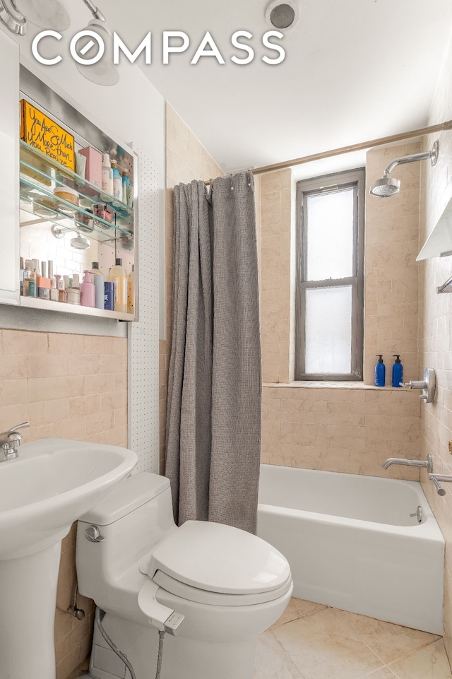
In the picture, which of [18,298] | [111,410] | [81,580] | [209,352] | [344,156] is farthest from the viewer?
[344,156]

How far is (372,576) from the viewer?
1.69 meters

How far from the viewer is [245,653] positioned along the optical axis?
48.7 inches

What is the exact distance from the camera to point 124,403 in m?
1.67

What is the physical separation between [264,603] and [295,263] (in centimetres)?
242

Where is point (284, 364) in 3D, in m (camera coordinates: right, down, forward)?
(0.45, 0.19, 2.82)

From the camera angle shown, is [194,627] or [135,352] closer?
[194,627]

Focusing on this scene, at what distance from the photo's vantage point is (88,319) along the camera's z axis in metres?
1.46

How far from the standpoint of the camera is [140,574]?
4.30ft

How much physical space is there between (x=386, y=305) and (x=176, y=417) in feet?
5.40

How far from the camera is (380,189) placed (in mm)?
1833

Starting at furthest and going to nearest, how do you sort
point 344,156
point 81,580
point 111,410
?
point 344,156 > point 111,410 > point 81,580

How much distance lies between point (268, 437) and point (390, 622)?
1.26 metres

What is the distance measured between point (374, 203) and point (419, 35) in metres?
1.05

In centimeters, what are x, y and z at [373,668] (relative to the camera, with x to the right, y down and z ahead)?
(58, 129, 144)

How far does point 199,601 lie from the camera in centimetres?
113

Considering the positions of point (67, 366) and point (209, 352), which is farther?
point (209, 352)

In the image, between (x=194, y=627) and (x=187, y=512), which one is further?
(x=187, y=512)

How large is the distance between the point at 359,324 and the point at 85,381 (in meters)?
2.12

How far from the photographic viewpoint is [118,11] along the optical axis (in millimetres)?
1501

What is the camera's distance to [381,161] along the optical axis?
2.57 metres

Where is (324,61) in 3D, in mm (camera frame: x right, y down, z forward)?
(472, -1330, 1751)

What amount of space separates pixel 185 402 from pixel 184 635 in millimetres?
915
